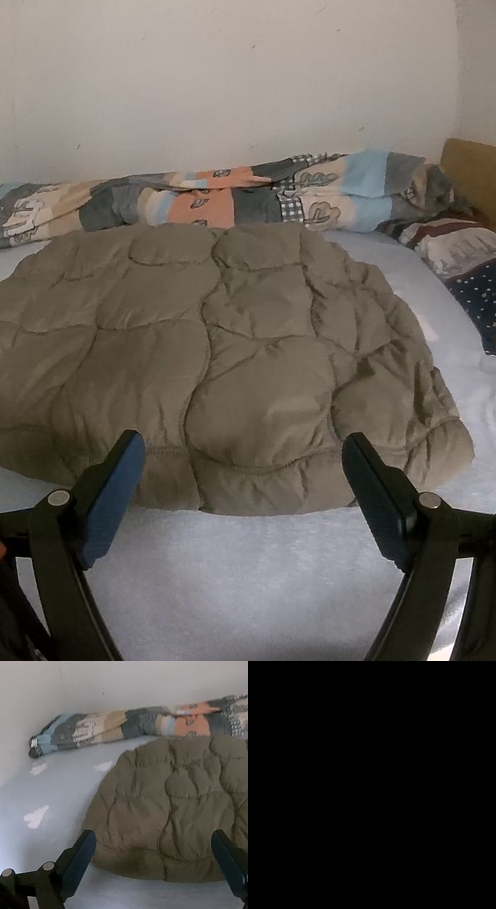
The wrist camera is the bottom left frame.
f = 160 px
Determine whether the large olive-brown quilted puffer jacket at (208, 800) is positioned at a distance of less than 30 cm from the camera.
Yes

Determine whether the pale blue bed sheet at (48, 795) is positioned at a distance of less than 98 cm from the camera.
Yes

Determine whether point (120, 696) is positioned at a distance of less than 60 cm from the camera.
No

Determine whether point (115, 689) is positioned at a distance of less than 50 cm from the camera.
No

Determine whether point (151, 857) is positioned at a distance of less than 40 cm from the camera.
Yes

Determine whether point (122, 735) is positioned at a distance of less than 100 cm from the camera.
Yes

